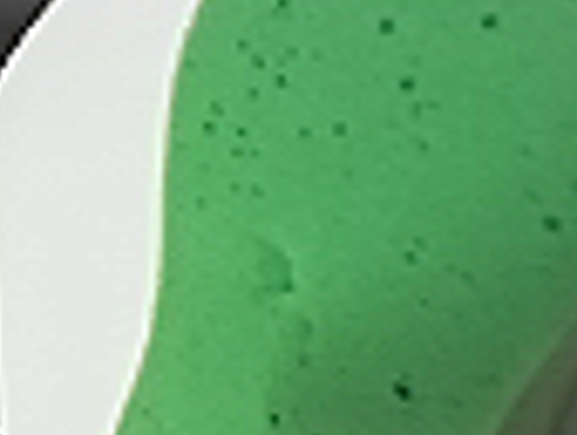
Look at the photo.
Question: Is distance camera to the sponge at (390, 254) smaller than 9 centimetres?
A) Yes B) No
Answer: B

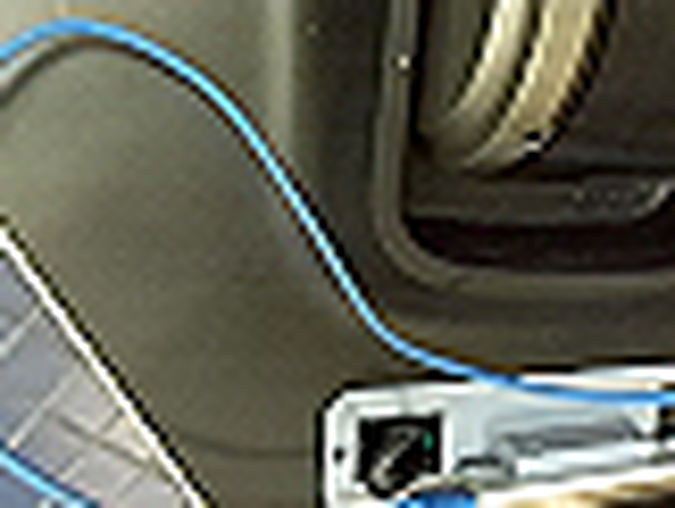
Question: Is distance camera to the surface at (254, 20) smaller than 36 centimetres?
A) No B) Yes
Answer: B

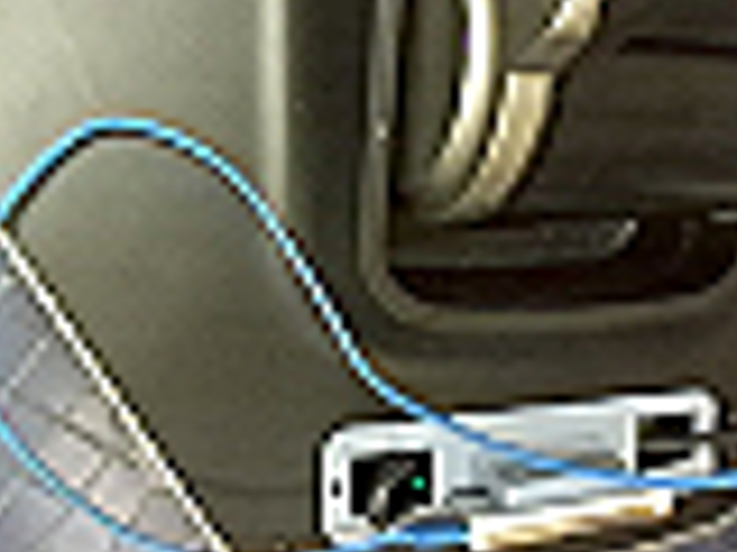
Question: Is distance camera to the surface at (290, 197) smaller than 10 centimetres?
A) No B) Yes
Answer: A

